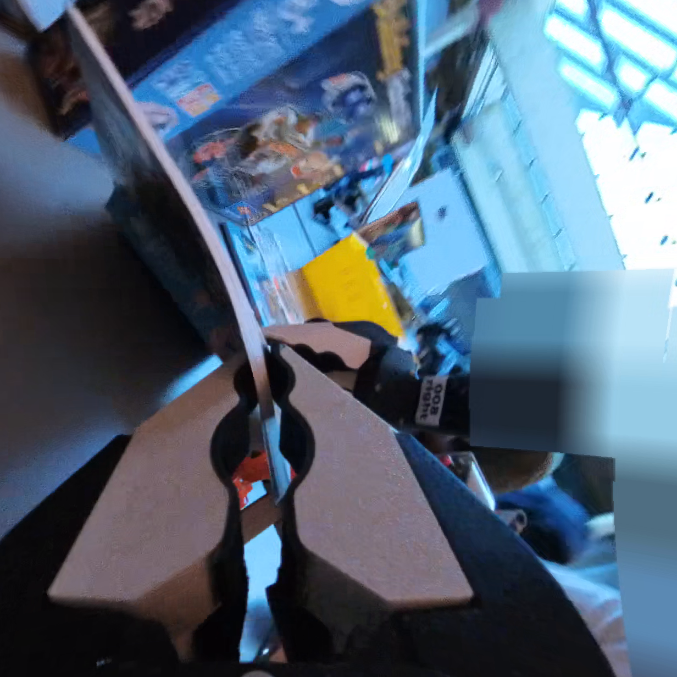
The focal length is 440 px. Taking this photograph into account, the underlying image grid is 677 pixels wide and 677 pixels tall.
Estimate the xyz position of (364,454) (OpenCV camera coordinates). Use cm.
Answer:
(0.5, 2.4, 9.0)

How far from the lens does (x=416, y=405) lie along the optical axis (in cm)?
37.1

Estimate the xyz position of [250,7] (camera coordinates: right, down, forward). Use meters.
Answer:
(-0.049, -0.169, 0.247)

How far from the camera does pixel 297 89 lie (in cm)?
33.9

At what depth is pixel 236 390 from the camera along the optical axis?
0.107 m

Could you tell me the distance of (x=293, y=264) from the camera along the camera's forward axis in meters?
0.730

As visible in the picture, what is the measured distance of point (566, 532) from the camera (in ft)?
4.259

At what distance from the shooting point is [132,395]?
0.227 m

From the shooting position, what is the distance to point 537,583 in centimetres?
6.8

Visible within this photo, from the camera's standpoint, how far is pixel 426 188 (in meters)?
4.151

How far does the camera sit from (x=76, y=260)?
231 mm

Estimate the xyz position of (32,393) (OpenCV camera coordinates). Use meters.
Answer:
(-0.130, 0.024, 0.168)
